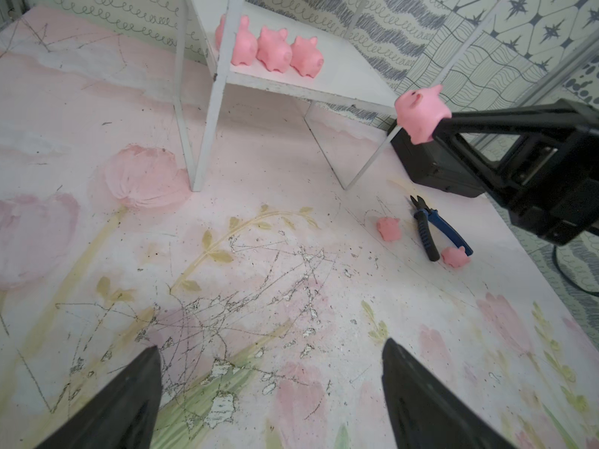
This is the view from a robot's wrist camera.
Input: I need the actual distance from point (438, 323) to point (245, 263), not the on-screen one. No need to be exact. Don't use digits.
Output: Thirty-one centimetres
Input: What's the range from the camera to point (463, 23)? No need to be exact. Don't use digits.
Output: Fifty-nine centimetres
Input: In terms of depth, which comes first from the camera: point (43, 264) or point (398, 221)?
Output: Point (43, 264)
